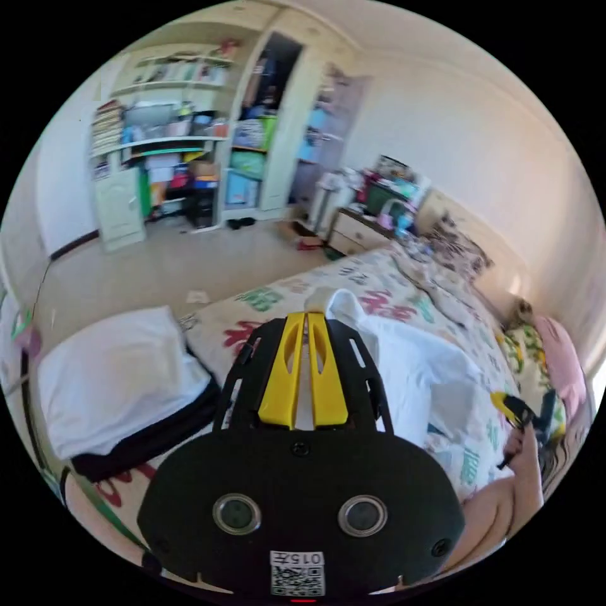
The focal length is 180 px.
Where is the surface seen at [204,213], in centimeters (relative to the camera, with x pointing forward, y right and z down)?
(162.4, -111.9, -106.3)

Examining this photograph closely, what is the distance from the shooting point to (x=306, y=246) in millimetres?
1901

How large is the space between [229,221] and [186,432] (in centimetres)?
226.7

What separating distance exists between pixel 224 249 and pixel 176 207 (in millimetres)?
1195

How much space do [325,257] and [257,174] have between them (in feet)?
4.478

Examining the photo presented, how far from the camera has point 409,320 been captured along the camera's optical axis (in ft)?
2.052

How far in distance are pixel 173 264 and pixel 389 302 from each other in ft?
5.343

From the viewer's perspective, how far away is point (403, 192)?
4.670 feet

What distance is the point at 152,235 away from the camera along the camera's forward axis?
57.53 inches

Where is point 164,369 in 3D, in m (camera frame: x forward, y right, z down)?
(0.192, -0.196, 0.086)

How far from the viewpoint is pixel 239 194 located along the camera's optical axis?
188.9cm

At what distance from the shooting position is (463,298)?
1.068 meters

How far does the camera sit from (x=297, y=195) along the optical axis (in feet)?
8.433

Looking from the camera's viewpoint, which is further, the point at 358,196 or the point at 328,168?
the point at 328,168

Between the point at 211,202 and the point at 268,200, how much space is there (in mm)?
812

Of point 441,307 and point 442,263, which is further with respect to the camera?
point 442,263

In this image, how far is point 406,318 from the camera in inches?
24.90

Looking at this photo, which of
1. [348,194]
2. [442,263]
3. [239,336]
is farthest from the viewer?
[348,194]

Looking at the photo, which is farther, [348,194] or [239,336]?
[348,194]

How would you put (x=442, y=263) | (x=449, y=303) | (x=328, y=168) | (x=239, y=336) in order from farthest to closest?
(x=328, y=168) > (x=442, y=263) > (x=449, y=303) > (x=239, y=336)

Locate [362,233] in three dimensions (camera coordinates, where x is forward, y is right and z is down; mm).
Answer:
(1656, 582, -763)

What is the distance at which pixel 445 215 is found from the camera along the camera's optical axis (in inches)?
53.32

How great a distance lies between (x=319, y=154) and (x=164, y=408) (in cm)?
320.4
